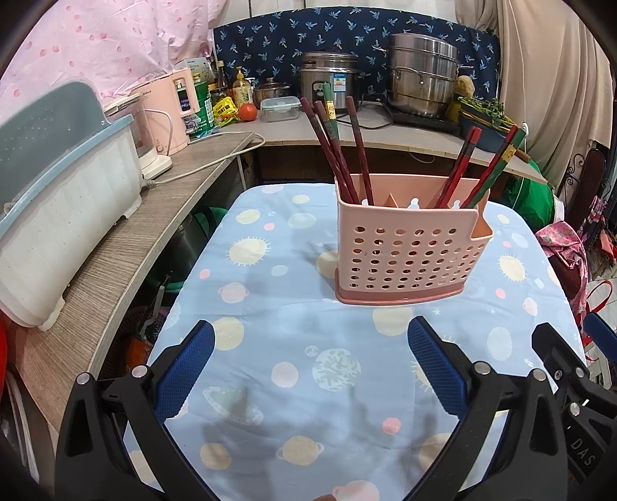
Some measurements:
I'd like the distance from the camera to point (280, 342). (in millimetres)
258
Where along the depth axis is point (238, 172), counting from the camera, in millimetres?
682
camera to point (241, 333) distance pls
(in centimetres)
27
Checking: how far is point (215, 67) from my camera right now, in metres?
0.91
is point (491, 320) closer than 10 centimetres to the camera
No.
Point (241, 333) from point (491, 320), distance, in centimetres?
33
